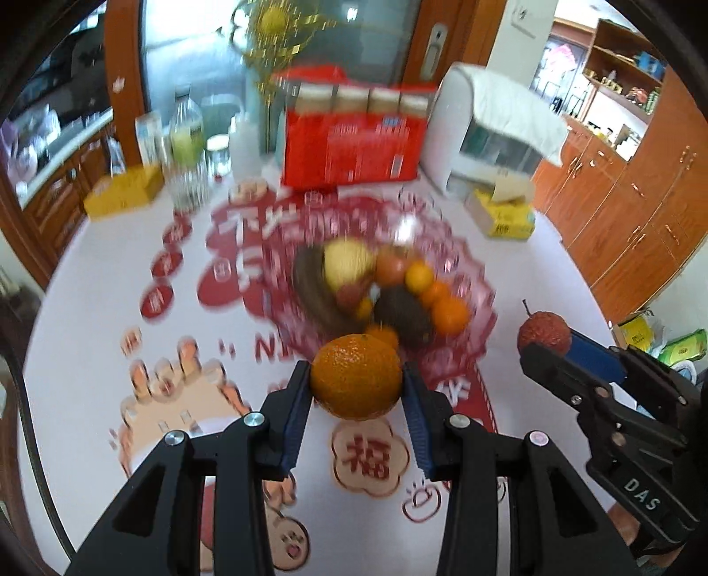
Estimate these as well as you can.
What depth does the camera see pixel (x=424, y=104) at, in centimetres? ~41.4 centimetres
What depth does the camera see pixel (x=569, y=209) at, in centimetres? ~144.1 centimetres
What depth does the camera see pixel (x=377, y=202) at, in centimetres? ~37.0 centimetres
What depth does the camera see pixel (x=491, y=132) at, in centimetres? ~39.8 centimetres
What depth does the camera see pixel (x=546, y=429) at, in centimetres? ~27.6 centimetres
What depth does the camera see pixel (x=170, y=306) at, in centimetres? ~30.1 centimetres
